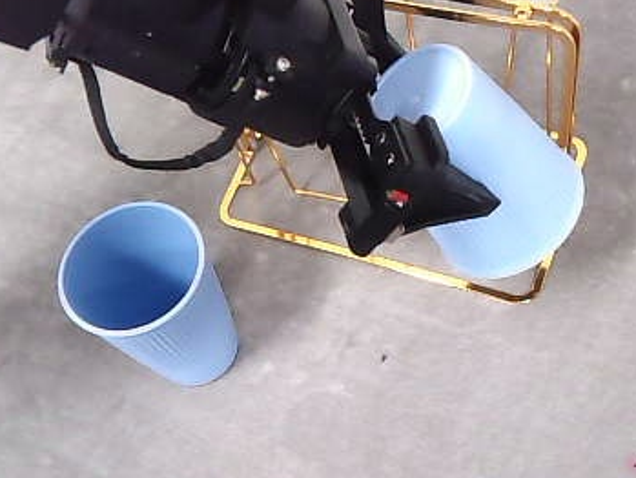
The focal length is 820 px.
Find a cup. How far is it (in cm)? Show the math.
Location: (137, 278)
Opposite edges: (76, 237), (234, 330)
Span in the image = sqrt((234 - 76)^2 + (330 - 237)^2) = 183 px
Actual span: about 10.6 cm
Distance = focal length * actual span / span in the image = 820 * 10.6 / 183 = 47.5 cm
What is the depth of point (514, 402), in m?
0.487
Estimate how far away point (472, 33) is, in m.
0.609
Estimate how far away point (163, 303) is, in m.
0.531
